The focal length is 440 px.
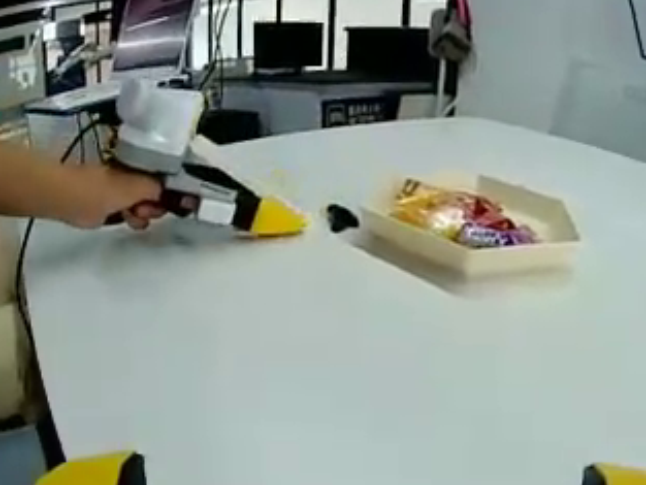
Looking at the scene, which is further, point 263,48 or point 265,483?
point 263,48

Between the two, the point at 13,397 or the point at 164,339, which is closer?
the point at 164,339

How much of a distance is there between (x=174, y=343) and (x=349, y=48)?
3.765 metres

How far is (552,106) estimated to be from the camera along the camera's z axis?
2.293 m

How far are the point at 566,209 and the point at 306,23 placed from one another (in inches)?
106.01

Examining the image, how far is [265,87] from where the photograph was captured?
2390mm

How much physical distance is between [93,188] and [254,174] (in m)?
0.287

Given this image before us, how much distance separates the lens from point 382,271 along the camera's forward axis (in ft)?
1.138

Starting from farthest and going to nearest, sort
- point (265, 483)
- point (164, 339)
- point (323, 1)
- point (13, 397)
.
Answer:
point (323, 1) > point (13, 397) > point (164, 339) > point (265, 483)

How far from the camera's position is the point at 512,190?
1.478 ft

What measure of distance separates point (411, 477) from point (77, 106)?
0.725 m

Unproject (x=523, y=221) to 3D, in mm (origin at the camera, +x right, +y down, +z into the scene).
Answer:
(214, -24, 432)

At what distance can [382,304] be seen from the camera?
0.303 meters

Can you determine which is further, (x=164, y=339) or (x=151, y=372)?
(x=164, y=339)

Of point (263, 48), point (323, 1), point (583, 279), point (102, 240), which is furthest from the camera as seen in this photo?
point (323, 1)

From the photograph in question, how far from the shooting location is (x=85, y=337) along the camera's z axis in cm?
26.3

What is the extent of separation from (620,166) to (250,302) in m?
0.888

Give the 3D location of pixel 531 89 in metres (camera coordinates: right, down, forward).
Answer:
(1.258, -0.961, 2.337)

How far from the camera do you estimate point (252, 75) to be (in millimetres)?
2687

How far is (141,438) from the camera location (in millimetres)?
189

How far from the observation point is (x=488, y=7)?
2.356m

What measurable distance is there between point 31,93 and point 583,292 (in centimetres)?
615.8

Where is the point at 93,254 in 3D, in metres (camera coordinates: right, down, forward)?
(-0.221, 0.009, 0.378)
